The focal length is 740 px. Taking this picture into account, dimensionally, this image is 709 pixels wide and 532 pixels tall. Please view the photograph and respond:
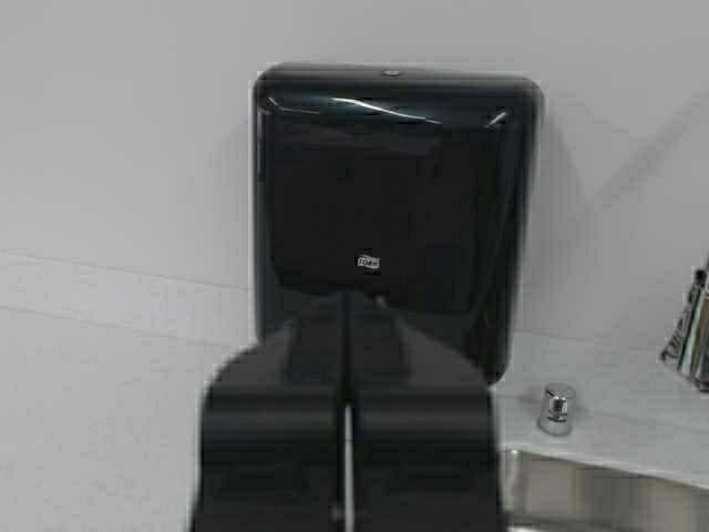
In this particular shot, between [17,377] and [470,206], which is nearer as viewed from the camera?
[470,206]

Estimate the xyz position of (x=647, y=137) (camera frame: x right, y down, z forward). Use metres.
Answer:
(0.329, -0.169, 0.827)

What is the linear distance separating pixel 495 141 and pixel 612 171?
0.681 ft

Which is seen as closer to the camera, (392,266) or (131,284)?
(392,266)

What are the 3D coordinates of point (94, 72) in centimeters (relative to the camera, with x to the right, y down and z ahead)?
(-35.0, -28.9, 98.3)

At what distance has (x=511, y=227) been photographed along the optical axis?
0.757 m

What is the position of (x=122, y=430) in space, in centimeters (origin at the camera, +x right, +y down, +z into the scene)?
(-28.0, 17.2, 87.9)

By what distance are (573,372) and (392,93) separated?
440mm

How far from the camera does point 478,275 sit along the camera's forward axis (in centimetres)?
76.6

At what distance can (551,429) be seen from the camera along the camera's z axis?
0.903 m

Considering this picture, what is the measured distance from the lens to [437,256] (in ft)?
2.498

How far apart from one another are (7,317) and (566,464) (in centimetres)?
85.3

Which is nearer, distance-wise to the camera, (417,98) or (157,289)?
(417,98)

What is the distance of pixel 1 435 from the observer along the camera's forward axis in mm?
865

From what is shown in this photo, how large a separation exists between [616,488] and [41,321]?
2.803 feet

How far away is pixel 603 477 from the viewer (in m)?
0.863

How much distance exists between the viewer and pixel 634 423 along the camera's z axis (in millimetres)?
927

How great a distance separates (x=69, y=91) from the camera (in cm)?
100.5

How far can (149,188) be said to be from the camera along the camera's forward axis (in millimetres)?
1025

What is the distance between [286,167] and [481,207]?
20.8 cm

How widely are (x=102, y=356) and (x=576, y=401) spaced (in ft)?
2.143
